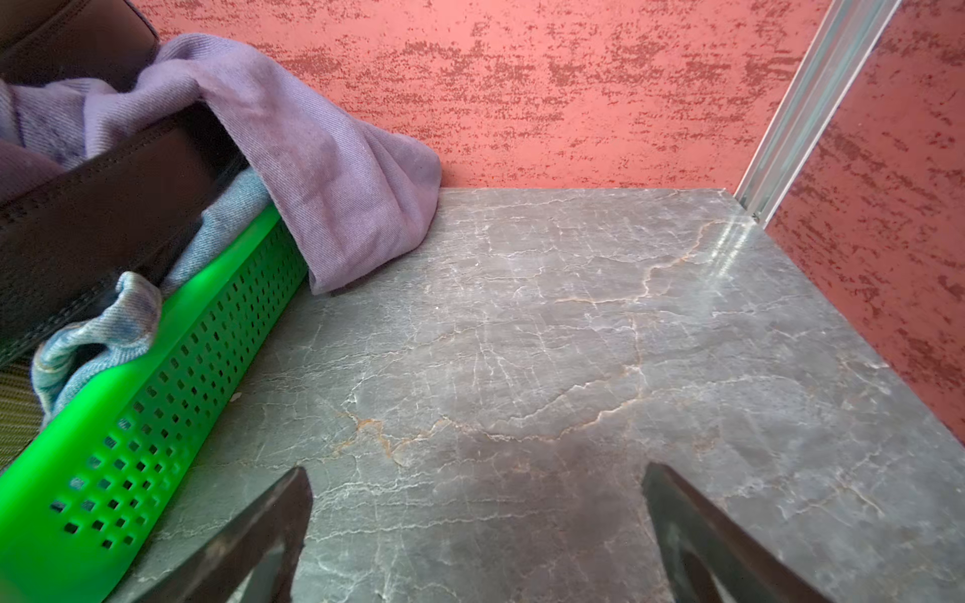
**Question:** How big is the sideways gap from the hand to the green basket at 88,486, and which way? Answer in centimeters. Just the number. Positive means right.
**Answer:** -15.8

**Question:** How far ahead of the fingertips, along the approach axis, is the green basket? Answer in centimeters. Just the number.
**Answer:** 2.7

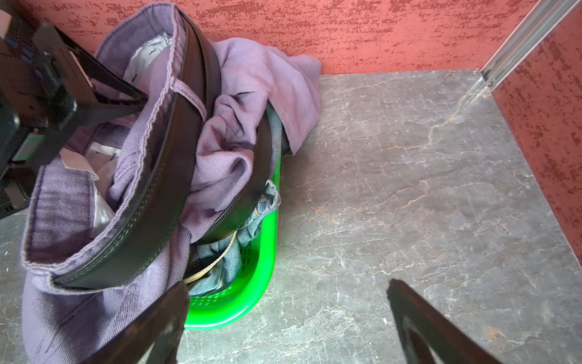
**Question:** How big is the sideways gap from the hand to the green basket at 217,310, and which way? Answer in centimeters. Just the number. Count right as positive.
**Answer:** -7.0

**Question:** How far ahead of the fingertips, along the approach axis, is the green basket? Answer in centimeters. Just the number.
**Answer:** 6.3

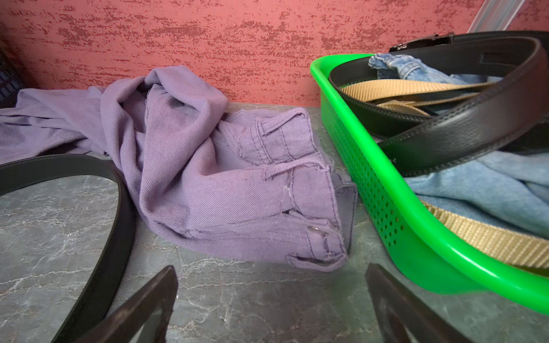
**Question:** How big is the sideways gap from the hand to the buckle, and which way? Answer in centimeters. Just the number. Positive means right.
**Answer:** 24.7

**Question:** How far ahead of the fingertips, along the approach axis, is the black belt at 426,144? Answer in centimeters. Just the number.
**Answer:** 7.4

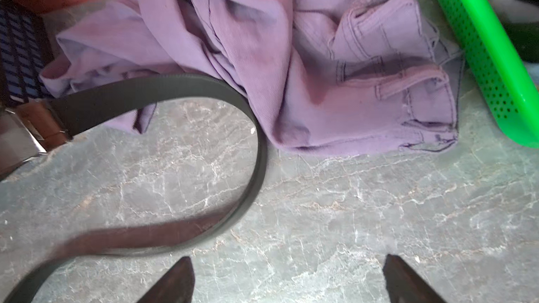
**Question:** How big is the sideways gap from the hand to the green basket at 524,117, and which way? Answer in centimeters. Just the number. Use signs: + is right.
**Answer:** 17.5

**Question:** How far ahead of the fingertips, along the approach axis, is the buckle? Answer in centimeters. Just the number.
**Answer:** 11.0

